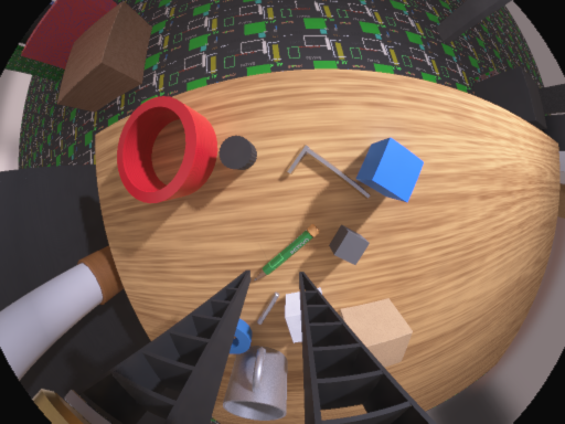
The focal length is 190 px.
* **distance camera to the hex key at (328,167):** 17.5 centimeters
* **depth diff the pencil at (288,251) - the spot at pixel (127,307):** -22.5 centimeters
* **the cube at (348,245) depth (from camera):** 16.8 centimeters
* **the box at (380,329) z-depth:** 15.9 centimeters
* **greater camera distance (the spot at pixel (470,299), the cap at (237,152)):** the spot at pixel (470,299)
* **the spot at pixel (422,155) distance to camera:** 17.3 centimeters
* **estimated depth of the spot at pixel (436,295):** 20.6 centimeters
